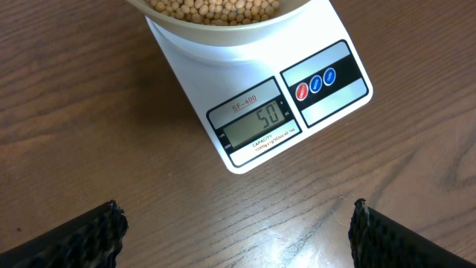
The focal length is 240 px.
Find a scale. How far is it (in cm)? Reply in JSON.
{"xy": [271, 88], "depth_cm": 21.3}
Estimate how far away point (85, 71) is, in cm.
21.0
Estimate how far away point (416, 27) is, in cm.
23.6
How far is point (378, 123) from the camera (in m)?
0.229
